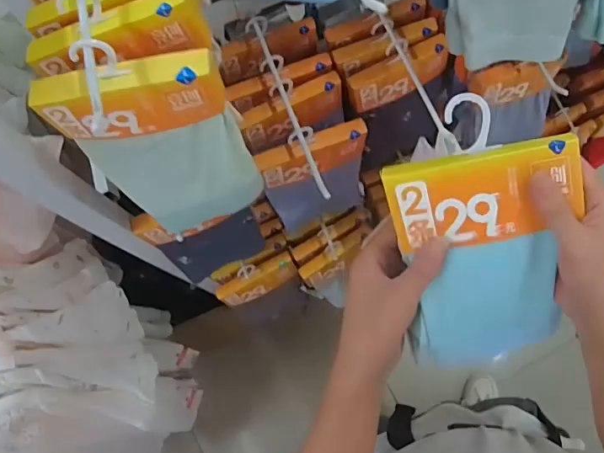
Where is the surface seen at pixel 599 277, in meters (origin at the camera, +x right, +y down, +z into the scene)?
(0.199, 0.038, 0.308)

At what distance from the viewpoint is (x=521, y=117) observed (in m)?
0.661

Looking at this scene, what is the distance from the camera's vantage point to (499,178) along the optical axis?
324 mm

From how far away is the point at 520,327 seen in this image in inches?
14.93

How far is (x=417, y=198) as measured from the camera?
0.340 meters

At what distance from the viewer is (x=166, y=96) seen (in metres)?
0.333

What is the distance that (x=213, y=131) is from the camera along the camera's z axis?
384mm

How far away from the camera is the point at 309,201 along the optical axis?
705mm

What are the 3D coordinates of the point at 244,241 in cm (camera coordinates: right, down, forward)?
(-7.9, 2.1, 71.2)

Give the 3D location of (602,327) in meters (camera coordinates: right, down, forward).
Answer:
(0.211, 0.077, 0.322)

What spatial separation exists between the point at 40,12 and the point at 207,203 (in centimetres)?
22.3

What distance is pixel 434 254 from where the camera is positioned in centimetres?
35.1

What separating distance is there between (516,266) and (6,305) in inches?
22.59

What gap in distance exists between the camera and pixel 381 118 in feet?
2.278
